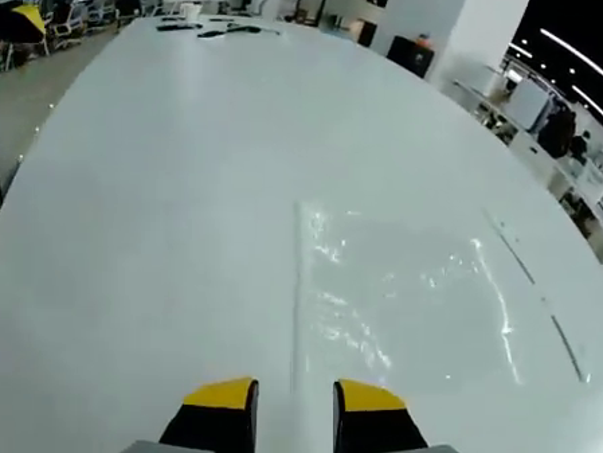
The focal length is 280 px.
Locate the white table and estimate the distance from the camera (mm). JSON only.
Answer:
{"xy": [157, 168], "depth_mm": 238}

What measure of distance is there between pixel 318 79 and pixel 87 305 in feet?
1.868

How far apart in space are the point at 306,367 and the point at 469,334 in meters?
0.151

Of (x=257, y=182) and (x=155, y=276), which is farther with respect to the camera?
(x=257, y=182)

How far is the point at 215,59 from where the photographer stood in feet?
1.679

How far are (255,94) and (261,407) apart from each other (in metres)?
0.412

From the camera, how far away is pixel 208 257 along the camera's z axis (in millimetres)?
190

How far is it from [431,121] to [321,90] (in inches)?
10.87

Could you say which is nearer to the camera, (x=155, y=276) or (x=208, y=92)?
(x=155, y=276)

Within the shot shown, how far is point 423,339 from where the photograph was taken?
7.42 inches

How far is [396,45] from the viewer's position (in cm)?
224.8

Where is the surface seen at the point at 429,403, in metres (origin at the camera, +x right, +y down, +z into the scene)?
(0.089, 0.120, 0.153)

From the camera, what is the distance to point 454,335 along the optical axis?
0.649ft

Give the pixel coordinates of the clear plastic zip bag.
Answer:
[412,289]

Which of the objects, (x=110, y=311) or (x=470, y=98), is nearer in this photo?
(x=110, y=311)

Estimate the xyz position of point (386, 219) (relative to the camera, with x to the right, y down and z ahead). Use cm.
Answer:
(8.3, -0.7, 27.1)

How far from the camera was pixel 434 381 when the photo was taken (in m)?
0.166

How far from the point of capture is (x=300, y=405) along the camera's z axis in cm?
13.8

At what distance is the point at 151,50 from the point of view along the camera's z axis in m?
0.515
